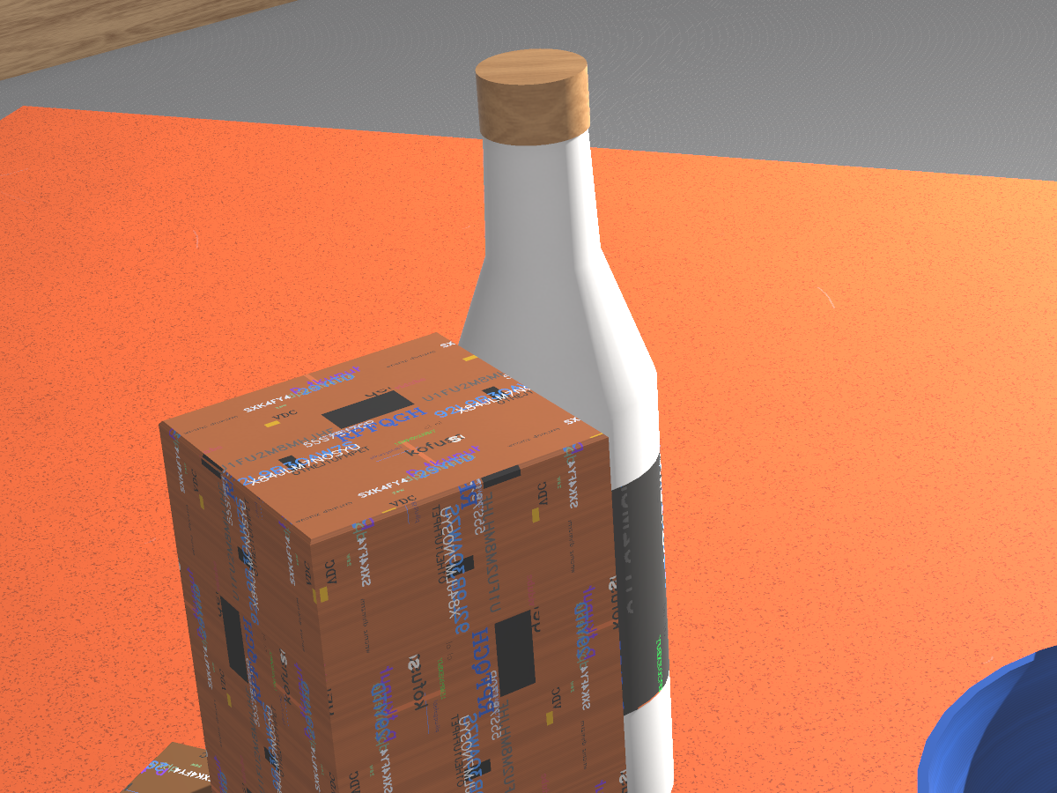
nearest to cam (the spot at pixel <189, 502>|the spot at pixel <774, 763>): the spot at pixel <189, 502>
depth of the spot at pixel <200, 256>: 1150 mm
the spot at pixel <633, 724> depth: 710 mm
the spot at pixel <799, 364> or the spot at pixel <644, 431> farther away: the spot at pixel <799, 364>
